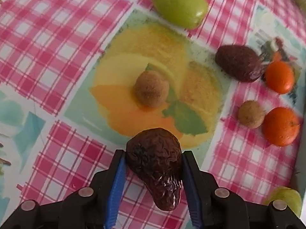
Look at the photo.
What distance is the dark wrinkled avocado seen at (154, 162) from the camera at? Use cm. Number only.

10.4

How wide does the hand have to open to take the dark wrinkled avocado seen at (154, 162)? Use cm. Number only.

2.9

